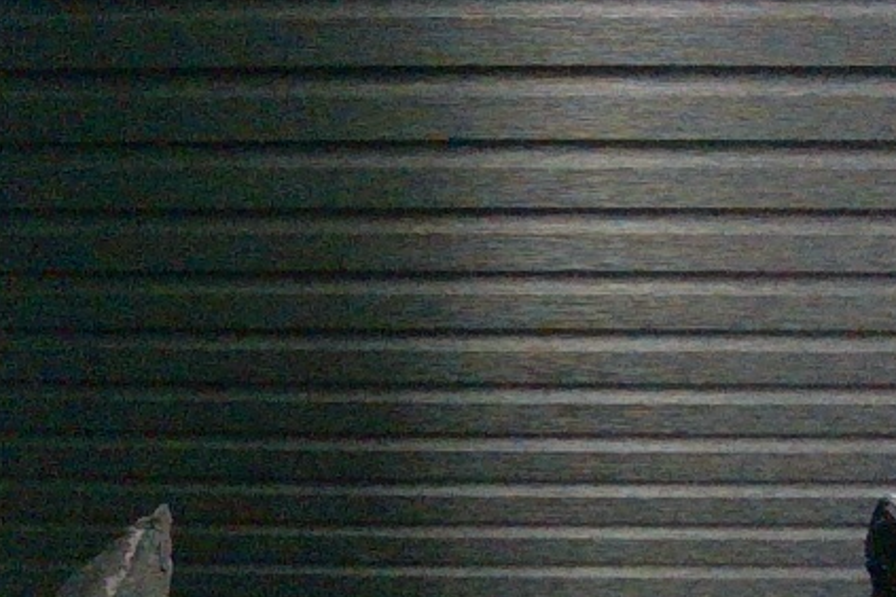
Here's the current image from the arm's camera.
Q1. Give me the range from the camera to the slats at pixel (437,244). (Unit: mm) Number only.
A1. 295

Q2. I need to line up with the slats at pixel (437,244). How far sideways (mm)?
A2. left by 10

